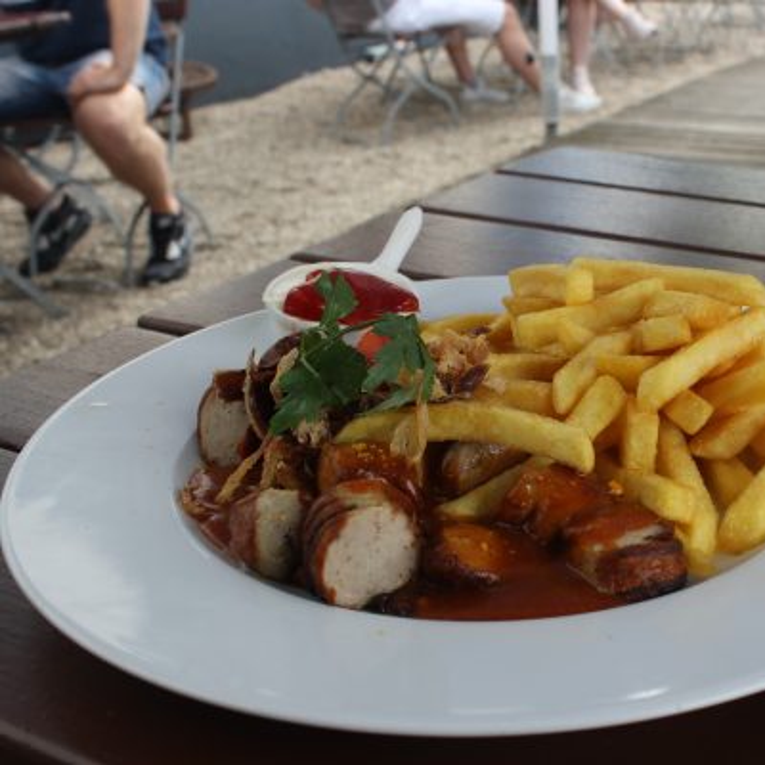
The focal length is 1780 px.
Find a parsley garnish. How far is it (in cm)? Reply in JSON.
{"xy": [349, 366], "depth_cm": 53.5}
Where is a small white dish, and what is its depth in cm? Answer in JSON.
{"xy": [373, 268], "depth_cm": 65.5}
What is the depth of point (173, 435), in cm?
56.5
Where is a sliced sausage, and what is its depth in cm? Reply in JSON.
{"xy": [360, 542], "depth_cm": 48.4}
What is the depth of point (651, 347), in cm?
55.9
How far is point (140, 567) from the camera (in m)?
0.486
